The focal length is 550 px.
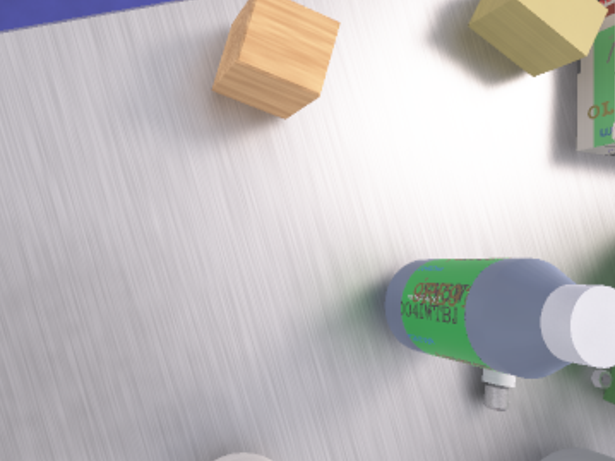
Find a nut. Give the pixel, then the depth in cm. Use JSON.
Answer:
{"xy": [600, 381], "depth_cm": 35.7}

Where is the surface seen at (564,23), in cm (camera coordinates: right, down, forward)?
(13.3, -11.0, 32.0)

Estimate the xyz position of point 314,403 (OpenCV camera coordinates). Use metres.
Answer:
(0.002, 0.089, 0.286)

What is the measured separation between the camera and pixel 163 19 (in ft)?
0.868

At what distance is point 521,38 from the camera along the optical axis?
332mm

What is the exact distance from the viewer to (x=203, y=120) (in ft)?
0.886

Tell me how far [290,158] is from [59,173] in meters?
0.116

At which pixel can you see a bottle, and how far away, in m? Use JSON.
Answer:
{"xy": [507, 316], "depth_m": 0.236}

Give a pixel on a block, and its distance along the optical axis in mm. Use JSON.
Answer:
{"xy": [276, 55], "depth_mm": 242}

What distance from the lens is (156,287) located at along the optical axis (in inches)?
10.07

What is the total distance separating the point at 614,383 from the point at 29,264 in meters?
0.338

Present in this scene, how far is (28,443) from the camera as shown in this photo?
228 millimetres

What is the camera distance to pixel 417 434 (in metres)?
0.310

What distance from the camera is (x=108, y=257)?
0.247 m

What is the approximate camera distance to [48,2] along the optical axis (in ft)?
3.043

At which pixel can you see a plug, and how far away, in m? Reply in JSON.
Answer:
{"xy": [497, 389], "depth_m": 0.318}
